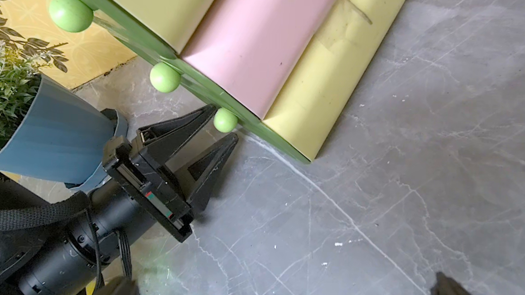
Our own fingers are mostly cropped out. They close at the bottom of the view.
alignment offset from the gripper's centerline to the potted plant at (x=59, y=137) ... 0.298 metres to the left, 0.118 metres down
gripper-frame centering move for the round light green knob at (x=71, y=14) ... 0.131 metres to the left, 0.057 metres up
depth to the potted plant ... 0.415 metres
